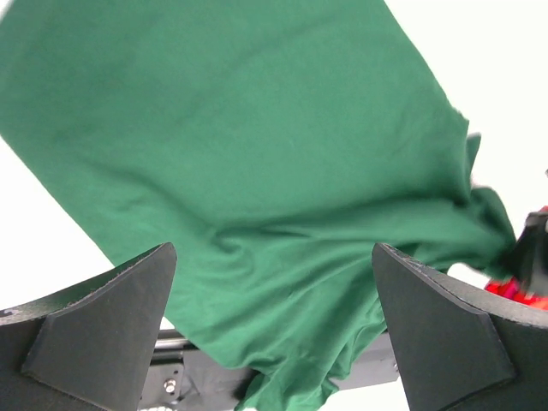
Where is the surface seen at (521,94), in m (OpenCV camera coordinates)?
(0.307, -0.145, 0.416)

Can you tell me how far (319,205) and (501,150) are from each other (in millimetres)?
275

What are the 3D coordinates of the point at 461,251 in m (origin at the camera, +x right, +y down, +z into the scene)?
(0.254, 0.055, 0.458)

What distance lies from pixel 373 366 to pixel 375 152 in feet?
1.316

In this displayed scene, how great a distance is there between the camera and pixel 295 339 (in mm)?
463

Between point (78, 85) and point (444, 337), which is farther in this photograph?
point (78, 85)

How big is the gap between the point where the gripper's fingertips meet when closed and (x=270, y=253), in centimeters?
24.5

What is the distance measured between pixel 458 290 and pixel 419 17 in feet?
1.071

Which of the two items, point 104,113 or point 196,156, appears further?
point 196,156

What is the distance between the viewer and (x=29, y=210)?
0.946 ft

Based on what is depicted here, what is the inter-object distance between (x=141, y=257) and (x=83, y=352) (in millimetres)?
46

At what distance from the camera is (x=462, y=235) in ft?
1.446

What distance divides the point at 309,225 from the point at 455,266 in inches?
11.86

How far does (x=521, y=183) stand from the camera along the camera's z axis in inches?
19.59

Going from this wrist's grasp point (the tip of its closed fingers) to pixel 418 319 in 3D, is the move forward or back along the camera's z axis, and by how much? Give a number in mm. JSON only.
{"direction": "back", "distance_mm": 48}

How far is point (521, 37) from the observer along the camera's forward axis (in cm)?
37.3

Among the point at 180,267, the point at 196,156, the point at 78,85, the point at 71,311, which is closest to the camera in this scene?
the point at 71,311

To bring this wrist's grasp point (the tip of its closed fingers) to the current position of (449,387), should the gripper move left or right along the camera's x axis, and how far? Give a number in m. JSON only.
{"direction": "right", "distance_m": 0.045}

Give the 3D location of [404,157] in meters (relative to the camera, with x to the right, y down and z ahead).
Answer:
(0.145, -0.061, 0.378)

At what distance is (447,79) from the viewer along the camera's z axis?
1.203 ft

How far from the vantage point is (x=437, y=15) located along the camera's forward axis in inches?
12.94

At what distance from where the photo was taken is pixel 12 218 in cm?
28.7

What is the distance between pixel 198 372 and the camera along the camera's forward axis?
44.0 cm

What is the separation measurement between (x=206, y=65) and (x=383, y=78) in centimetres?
17.3

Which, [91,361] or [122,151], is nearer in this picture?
[91,361]

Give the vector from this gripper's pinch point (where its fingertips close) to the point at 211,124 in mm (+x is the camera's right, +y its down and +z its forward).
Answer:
(-57, -95, 154)

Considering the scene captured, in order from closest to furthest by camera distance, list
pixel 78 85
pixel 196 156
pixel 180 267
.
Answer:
1. pixel 78 85
2. pixel 196 156
3. pixel 180 267
